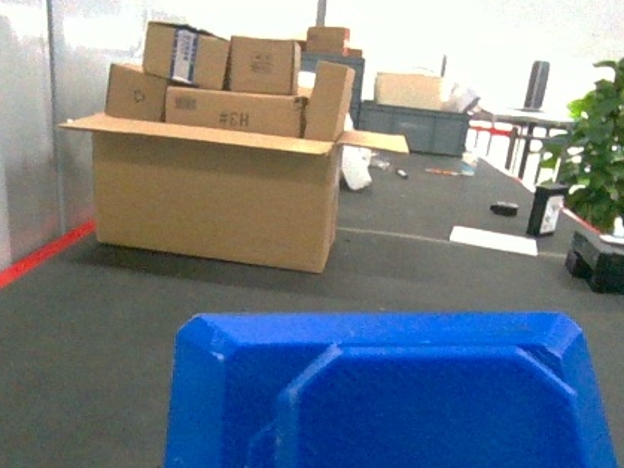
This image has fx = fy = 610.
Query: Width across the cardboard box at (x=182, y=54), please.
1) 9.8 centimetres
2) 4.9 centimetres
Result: 1
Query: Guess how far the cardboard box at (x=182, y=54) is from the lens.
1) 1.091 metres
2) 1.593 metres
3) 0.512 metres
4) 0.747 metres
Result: 1
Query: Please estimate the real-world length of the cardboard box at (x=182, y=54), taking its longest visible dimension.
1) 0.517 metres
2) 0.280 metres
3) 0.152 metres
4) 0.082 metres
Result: 3
